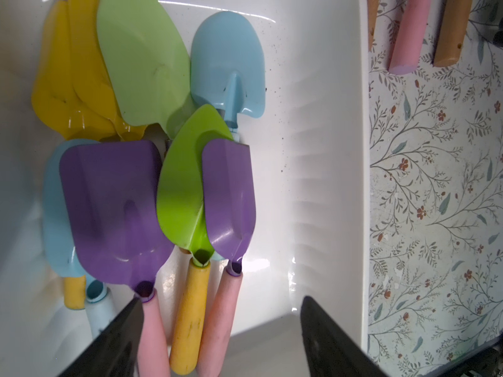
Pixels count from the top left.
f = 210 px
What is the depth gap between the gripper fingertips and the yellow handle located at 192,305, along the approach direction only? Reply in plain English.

1.8 inches more.

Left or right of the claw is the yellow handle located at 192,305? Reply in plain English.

Confirmed: left.

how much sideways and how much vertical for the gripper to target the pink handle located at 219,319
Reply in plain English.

0.0 inches left and 3.2 inches down.

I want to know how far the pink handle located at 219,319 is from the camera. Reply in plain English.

Somewhere near 6.8 inches.

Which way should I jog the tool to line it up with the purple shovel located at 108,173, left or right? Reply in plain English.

Confirmed: left.

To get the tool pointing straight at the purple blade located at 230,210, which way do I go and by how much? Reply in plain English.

0.3 inches right and 0.2 inches up, roughly.

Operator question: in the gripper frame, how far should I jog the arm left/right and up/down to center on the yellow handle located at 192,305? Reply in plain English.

The gripper should go 0.8 inches left and 2.4 inches down.

